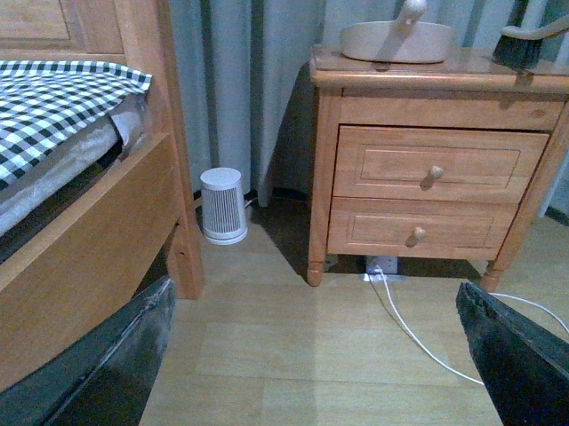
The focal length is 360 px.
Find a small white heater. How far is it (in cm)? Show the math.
Position in the image: (222, 205)
Edges: (222, 167), (225, 244)
Size in pixels = √((225 - 222)² + (244 - 167)²) = 77 px
True size ≈ 22.6 cm
Distance from the camera = focal length · true size / size in pixels = 360 · 22.6 / 77 = 105.7 cm
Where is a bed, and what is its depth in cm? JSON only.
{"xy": [54, 106], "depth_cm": 38.1}
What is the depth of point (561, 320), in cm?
80.0
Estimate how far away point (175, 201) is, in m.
0.628
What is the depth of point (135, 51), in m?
0.530
